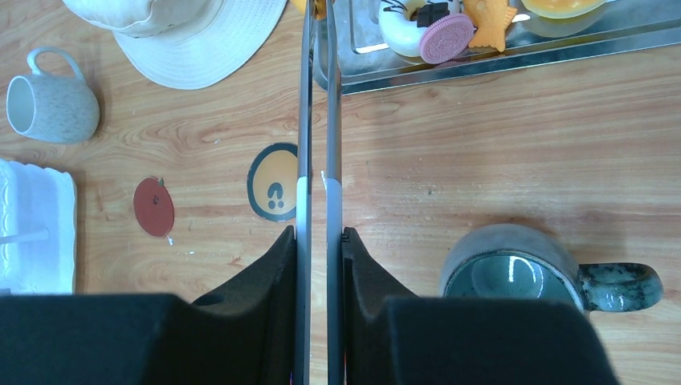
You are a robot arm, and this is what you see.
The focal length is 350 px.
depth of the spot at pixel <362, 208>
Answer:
34.3 centimeters
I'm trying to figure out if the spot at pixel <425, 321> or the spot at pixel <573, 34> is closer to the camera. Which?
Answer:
the spot at pixel <425, 321>
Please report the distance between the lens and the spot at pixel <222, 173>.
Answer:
42.0 centimeters
